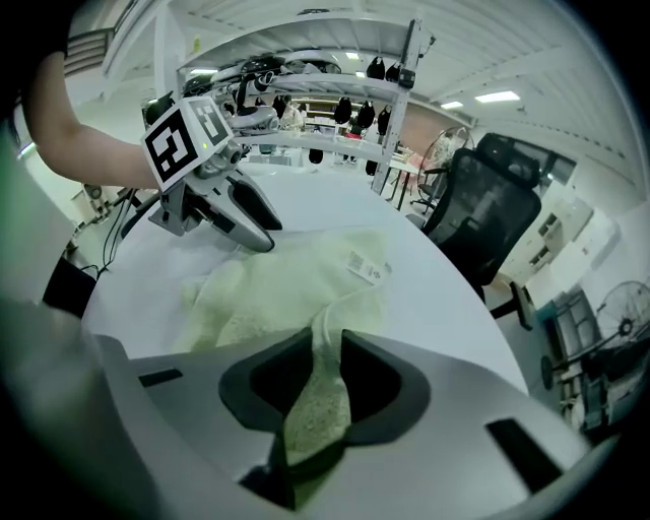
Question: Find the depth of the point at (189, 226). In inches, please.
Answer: approx. 6.2 inches

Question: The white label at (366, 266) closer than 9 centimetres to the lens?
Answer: no

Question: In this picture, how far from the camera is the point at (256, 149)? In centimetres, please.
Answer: approx. 188.5 centimetres

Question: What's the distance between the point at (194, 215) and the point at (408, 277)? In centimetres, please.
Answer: approx. 29.3 centimetres

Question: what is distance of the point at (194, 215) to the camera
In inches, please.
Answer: approx. 5.9 inches

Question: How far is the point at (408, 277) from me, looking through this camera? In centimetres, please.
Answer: approx. 19.9 centimetres

